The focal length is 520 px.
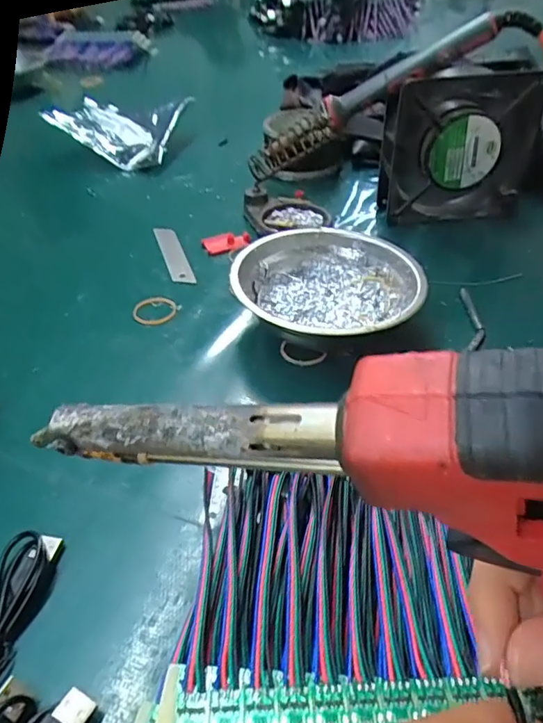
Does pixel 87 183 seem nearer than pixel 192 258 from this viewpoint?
No

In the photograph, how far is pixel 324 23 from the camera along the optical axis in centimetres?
121.3

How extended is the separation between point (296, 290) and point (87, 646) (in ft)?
0.842

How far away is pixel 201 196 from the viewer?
0.561m

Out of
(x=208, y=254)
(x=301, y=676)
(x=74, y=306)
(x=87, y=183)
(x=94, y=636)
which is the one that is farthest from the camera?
(x=87, y=183)

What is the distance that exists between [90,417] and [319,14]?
1.355 meters

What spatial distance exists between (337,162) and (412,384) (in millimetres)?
555

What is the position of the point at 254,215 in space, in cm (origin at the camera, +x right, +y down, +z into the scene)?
(-1.6, -14.0, 50.1)

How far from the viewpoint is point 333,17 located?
3.978ft

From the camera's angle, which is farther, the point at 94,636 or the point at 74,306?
the point at 74,306

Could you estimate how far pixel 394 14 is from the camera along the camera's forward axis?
1389 millimetres

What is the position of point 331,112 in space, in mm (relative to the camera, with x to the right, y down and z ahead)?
(52, -215, 454)

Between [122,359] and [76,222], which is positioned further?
[76,222]

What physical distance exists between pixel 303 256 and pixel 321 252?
14 millimetres

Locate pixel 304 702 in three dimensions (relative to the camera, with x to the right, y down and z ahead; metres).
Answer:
(0.012, 0.120, 0.183)

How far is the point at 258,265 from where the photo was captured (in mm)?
386

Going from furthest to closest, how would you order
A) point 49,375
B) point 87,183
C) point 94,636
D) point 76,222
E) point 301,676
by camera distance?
point 87,183, point 76,222, point 49,375, point 94,636, point 301,676

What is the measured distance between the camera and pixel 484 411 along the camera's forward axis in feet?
0.310

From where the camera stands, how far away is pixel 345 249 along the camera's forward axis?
0.399m

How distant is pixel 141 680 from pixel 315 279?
0.287 m

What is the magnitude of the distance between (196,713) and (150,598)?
2.47 inches

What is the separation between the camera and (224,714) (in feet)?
0.593

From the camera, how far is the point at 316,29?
4.026 ft
